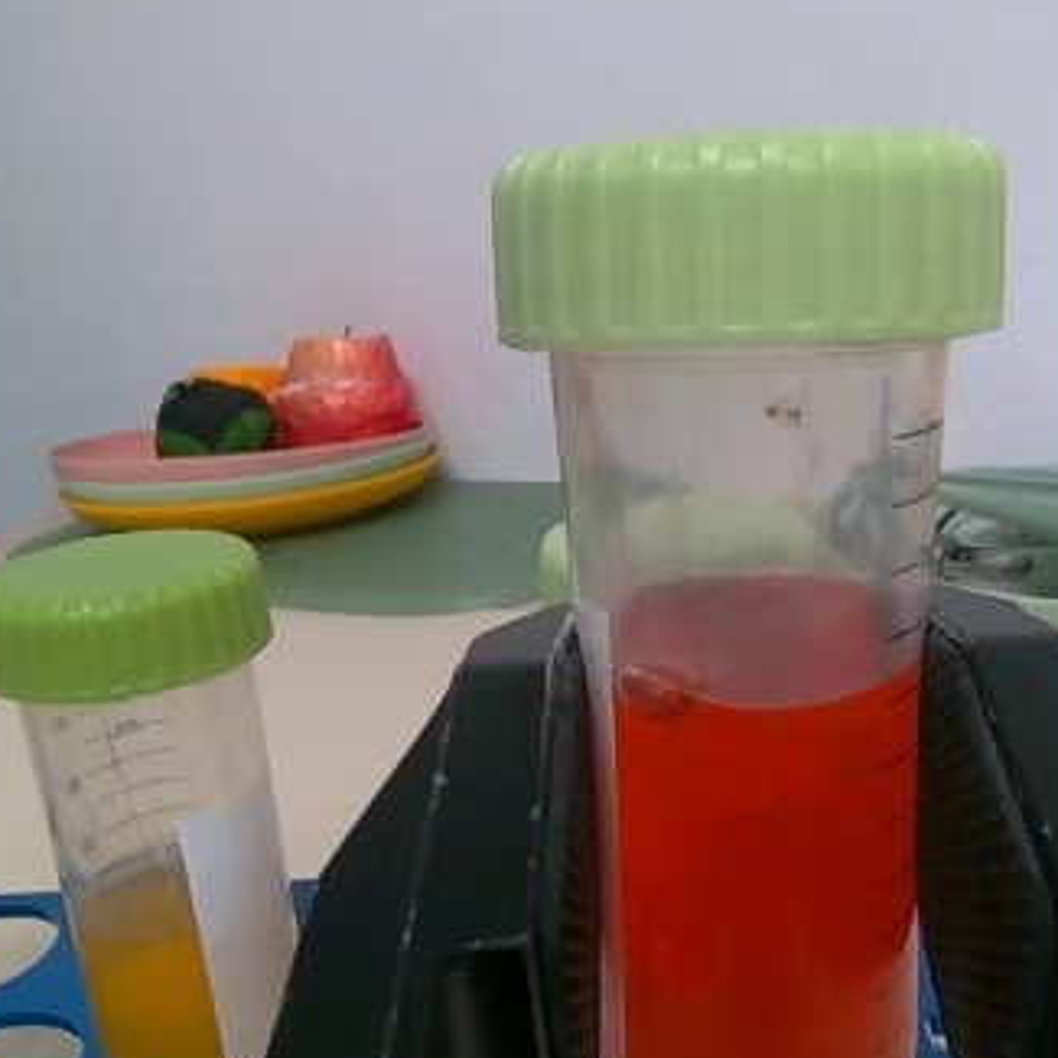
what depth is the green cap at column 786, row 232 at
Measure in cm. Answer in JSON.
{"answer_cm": 6.8}
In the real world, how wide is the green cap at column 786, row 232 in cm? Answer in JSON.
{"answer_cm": 1.1}
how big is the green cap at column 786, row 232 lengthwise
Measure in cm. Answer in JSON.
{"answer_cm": 2.9}
